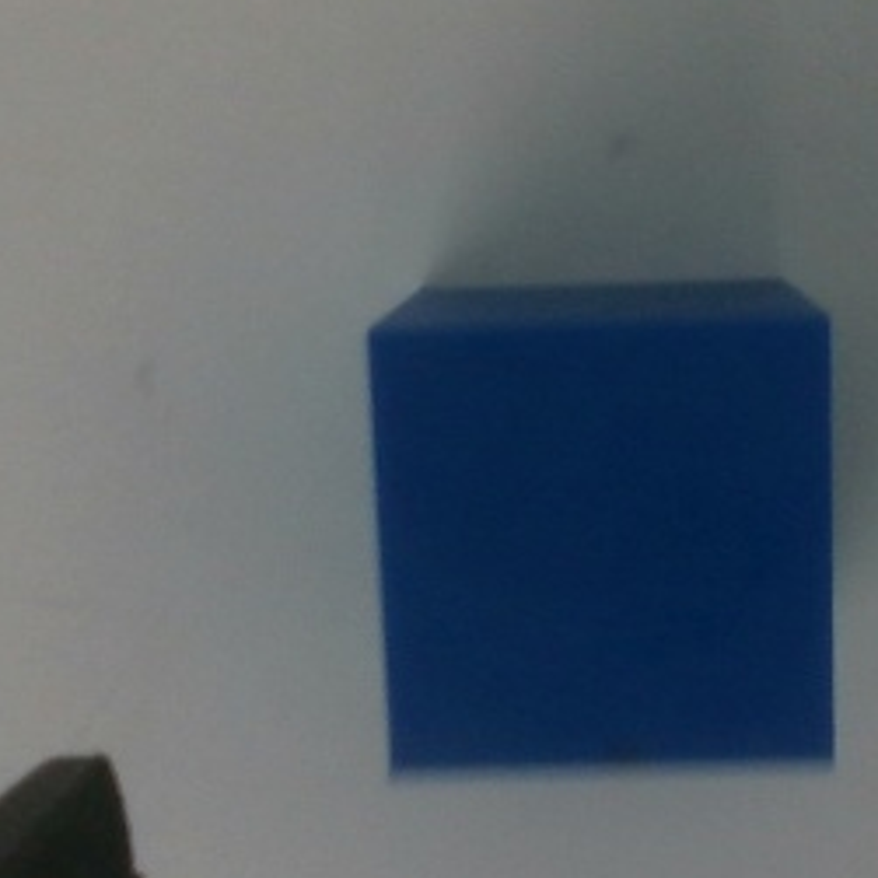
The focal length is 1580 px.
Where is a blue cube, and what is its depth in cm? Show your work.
Location: (606, 526)
Edges: (379, 532), (830, 522)
Apparent size = √((830 − 379)² + (532 − 522)²) = 451 px
True size ≈ 4.9 cm
Distance from the camera = focal length × true size / apparent size = 1580 × 4.9 / 451 = 17.2 cm
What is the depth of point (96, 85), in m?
0.21
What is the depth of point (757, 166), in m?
0.21
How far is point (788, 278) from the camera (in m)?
0.22
